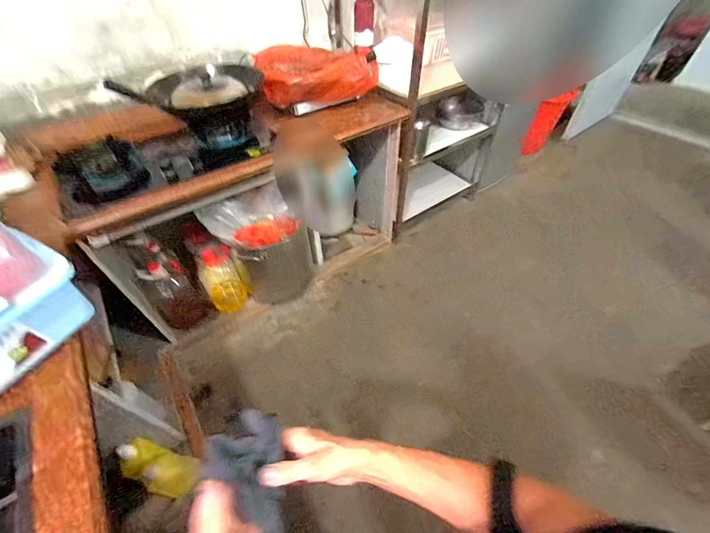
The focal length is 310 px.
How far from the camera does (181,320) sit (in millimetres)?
1369

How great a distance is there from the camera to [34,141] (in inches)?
42.54

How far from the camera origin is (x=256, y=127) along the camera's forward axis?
1231 millimetres

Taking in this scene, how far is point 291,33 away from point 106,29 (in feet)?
2.293

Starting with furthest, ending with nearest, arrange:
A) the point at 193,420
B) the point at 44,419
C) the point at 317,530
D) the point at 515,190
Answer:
1. the point at 515,190
2. the point at 193,420
3. the point at 44,419
4. the point at 317,530

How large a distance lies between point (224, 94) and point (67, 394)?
0.998 m

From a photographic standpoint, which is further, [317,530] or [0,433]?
[0,433]

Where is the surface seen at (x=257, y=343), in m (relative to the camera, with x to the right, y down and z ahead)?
(-0.472, 0.374, 1.516)

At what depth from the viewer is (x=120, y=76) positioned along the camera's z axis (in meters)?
1.133

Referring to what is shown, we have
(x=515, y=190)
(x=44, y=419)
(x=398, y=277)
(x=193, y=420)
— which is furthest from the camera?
(x=515, y=190)

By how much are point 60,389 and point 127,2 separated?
1.261m

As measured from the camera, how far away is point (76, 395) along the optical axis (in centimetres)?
56.0

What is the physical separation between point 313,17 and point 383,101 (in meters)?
0.500

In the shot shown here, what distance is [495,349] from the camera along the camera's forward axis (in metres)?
1.397

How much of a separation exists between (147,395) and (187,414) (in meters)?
0.174

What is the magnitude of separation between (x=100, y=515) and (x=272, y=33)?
5.432 ft

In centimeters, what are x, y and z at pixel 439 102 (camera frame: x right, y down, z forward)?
(49.3, -94.8, 180.1)

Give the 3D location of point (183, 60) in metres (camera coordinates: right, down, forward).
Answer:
(-0.668, -0.804, 1.217)

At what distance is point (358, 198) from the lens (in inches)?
70.74

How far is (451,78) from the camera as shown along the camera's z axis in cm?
168.4

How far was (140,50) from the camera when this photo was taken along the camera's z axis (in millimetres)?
1122

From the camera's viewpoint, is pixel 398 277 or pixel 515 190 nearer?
pixel 398 277

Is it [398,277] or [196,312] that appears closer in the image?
[196,312]
